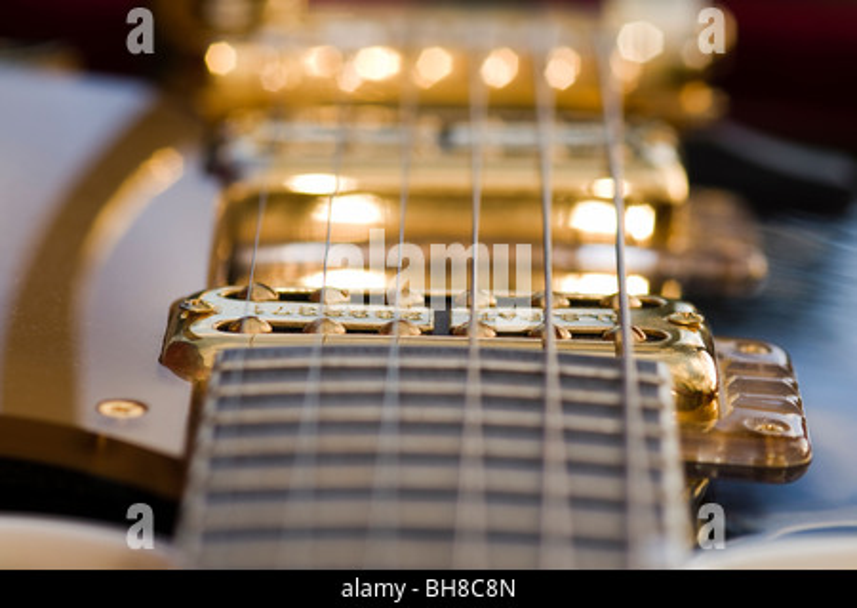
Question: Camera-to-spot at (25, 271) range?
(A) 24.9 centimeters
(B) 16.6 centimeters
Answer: A

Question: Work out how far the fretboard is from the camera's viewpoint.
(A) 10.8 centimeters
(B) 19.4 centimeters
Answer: B

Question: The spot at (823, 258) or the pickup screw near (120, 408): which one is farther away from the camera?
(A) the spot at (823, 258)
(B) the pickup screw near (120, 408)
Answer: A

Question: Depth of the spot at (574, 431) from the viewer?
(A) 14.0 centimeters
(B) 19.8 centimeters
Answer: B

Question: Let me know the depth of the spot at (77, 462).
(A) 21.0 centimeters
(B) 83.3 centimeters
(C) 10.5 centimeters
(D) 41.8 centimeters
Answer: A

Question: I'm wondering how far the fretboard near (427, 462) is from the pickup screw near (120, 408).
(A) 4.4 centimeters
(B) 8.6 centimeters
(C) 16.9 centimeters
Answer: A

